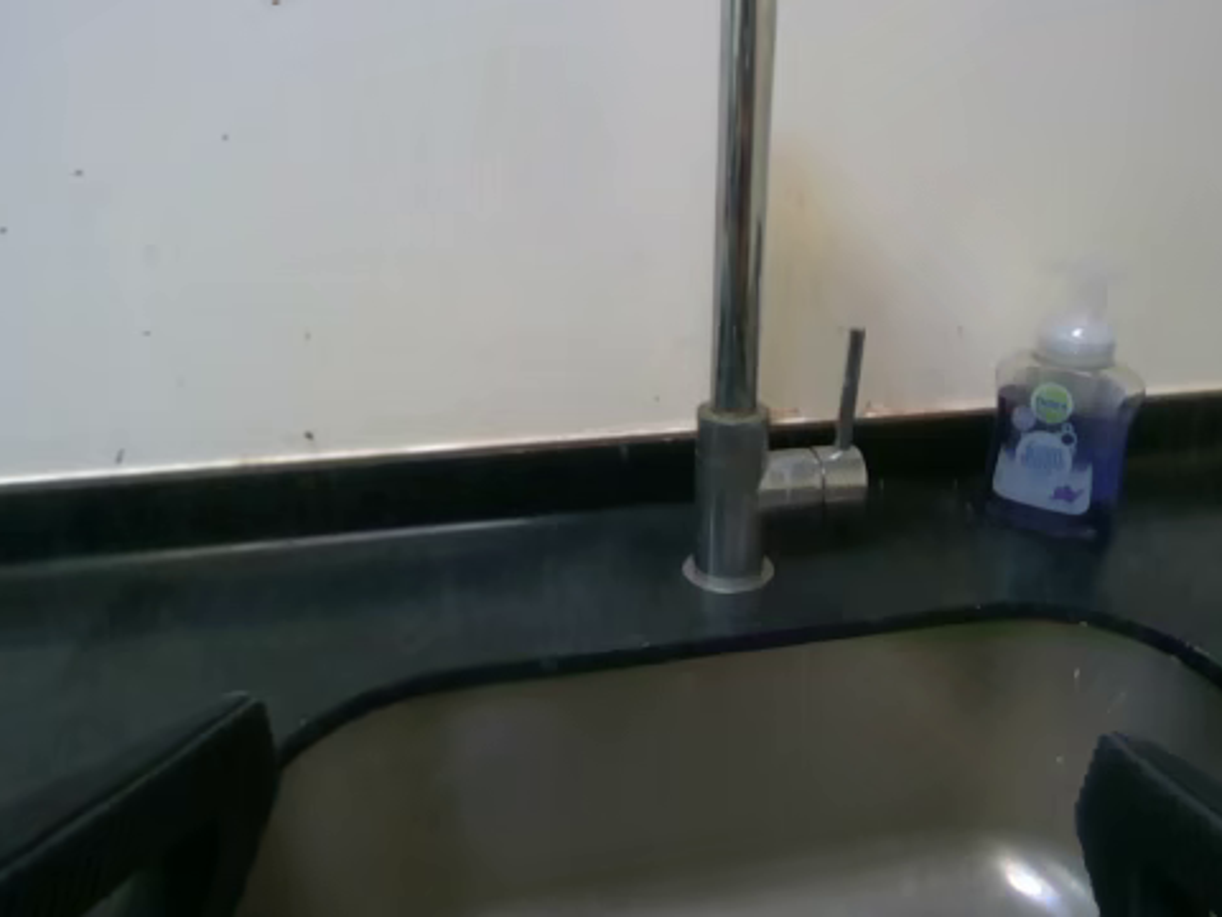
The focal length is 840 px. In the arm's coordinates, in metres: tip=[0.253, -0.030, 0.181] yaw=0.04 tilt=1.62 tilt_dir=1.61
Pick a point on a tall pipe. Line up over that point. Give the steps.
Tall pipe: pixel (742, 281)
Where the gripper would land: below the image
Gap right in the image ≈ 0.026 m
Gap up in the image ≈ 0.339 m
Image right, in the arm's axes = (cos(yaw), sin(yaw)) = (cos(0.04), sin(0.04)) = (0.999, 0.040)
Image up, in the arm's axes = (-sin(yaw), cos(yaw)) = (-0.040, 0.999)
Move = gap right × image right + gap up × image up = 0.026 × (0.999, 0.040) + 0.339 × (-0.040, 0.999) = (0.012, 0.340) m
Target = tip + move = (0.253, -0.030) + (0.012, 0.340) = (0.265, 0.310) m
Length of the move = √(0.012² + 0.340²) = 0.340 m
Lined up already (within 0.02 m)? 0.340 ≥ 0.02, so no
